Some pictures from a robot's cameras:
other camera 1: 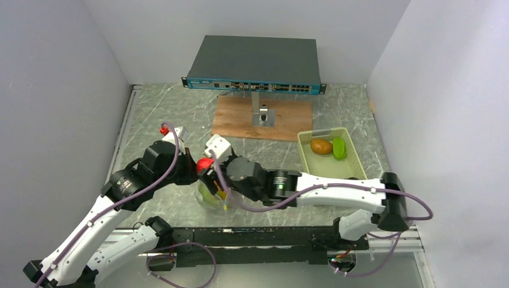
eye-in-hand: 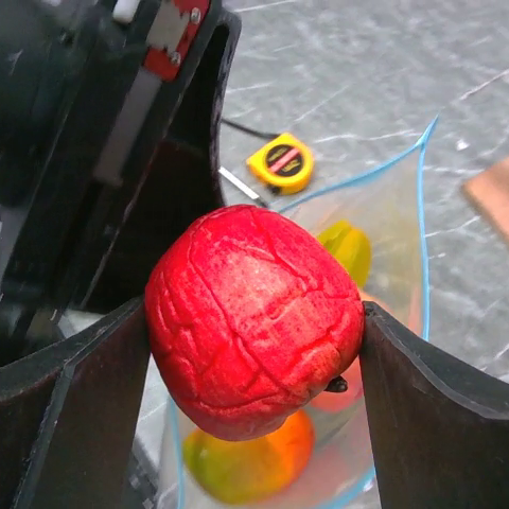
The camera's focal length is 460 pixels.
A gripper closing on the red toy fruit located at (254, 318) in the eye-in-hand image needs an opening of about 6 centimetres.
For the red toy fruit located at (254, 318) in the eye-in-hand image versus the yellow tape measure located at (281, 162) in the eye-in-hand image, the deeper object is the yellow tape measure.
